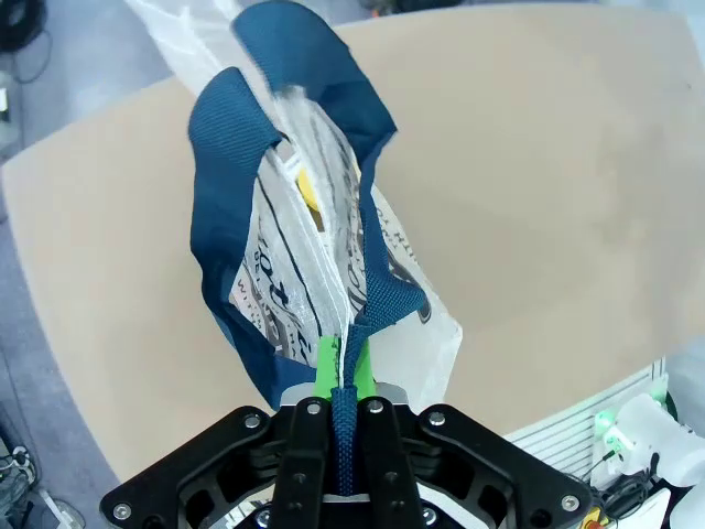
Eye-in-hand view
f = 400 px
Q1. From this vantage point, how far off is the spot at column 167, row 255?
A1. 45cm

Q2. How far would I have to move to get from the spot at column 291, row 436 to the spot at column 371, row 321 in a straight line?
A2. 5cm

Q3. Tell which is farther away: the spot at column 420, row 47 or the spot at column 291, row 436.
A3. the spot at column 420, row 47

